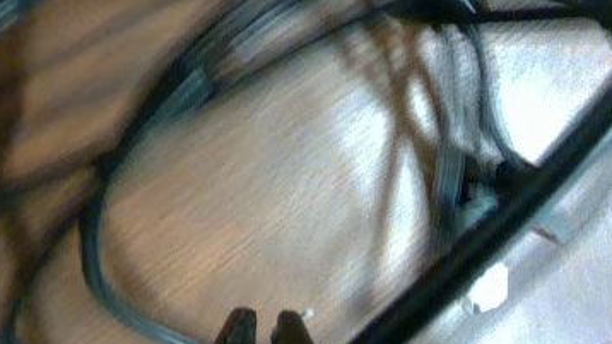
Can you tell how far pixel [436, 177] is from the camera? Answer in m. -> about 0.143m
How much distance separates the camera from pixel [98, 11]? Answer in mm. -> about 95mm
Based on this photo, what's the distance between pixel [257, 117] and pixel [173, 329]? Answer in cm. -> about 4.7cm
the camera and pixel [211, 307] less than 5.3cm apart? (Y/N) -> N
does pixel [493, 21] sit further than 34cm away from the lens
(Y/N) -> N
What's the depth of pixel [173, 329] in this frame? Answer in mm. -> about 115mm
